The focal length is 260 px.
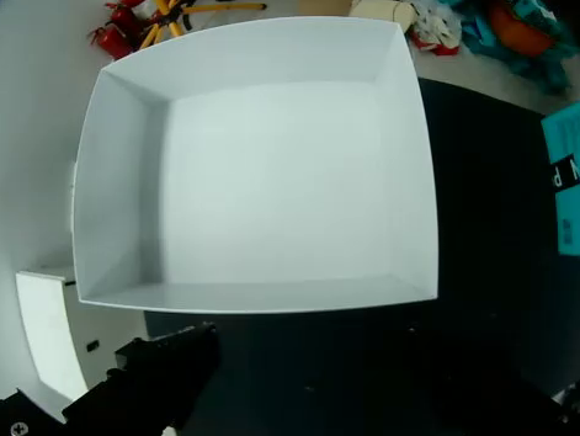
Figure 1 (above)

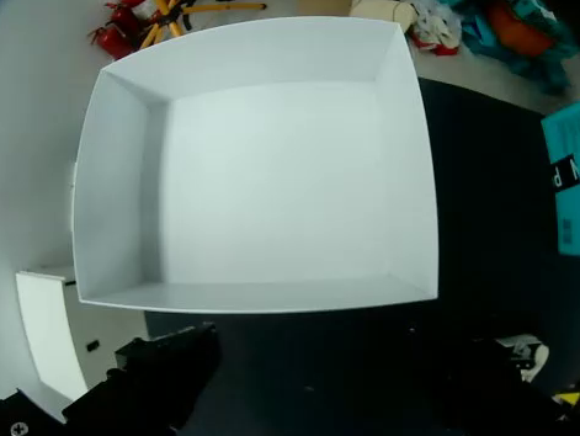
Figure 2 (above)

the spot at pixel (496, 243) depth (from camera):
32 cm.
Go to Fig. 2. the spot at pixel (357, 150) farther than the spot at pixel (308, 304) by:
13 cm.
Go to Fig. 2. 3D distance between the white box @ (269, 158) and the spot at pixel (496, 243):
38 cm.
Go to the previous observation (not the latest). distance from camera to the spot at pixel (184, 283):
35 cm.
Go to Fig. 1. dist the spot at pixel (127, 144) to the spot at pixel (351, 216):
34 cm.
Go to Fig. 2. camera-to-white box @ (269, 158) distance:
35 cm.
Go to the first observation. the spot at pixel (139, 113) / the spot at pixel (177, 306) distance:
31 cm.
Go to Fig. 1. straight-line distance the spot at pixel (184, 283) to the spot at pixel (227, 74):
31 cm.
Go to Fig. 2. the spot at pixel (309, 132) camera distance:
35 cm.
